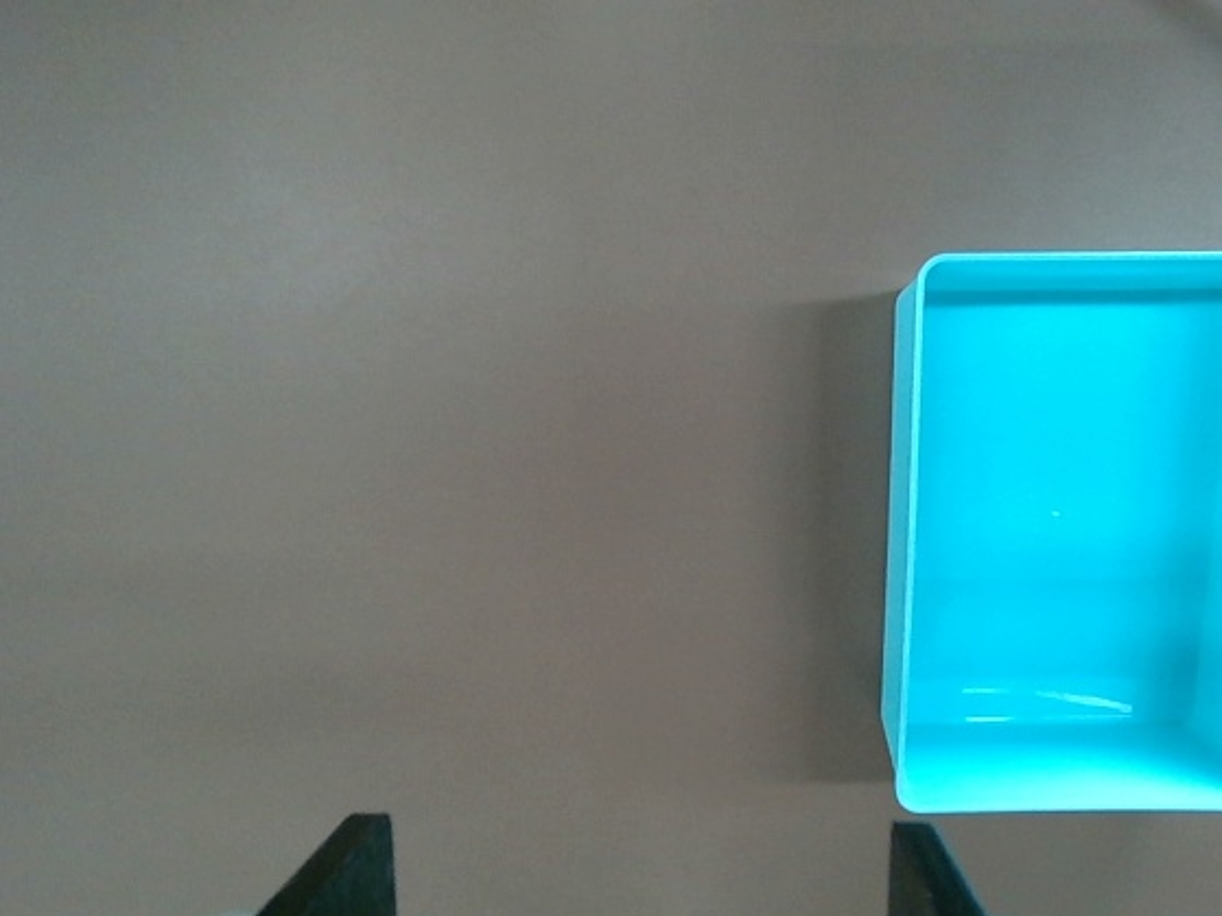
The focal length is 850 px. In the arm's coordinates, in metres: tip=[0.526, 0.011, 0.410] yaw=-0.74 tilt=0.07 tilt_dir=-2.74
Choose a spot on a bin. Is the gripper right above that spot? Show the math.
Bin: at (901, 549)
Spot straight below the gripper: (699, 509)
Error right in the picture ≈ 0.122 m
Error up in the picture ≈ -0.017 m
Picture right, in the arm's axes = (cos(yaw), sin(yaw)) = (cos(-0.74), sin(-0.74)) = (0.738, -0.674)
Picture up, in the arm's axes = (-sin(yaw), cos(yaw)) = (0.674, 0.738)
Move = error right * picture right + error up * picture up = 0.122 * (0.738, -0.674) + (-0.017) * (0.674, 0.738) = (0.079, -0.095) m
Goal = tip + move = (0.526, 0.011) + (0.079, -0.095) = (0.605, -0.084) m
Distance to move = sqrt(0.079^2 + (-0.095)^2) = 0.124 m
Lined up (within 0.02 m)? 0.124 >= 0.02, so no
